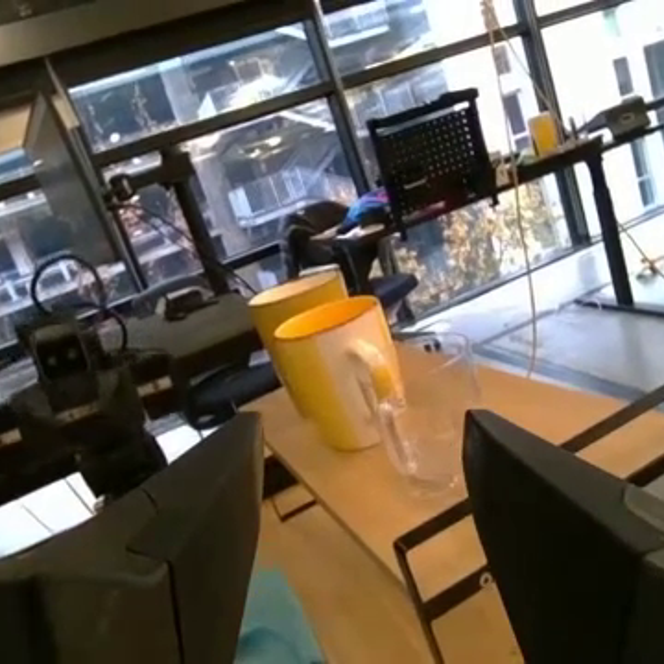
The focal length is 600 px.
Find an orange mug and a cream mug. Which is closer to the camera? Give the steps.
Orange mug: at (331, 379), depth ≈ 43.9 cm
Cream mug: at (292, 292), depth ≈ 53.8 cm
Compare the depths: 43.9 < 53.8
Closer: orange mug
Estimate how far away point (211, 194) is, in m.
3.768
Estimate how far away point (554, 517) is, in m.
0.074
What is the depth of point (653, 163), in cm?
473.1
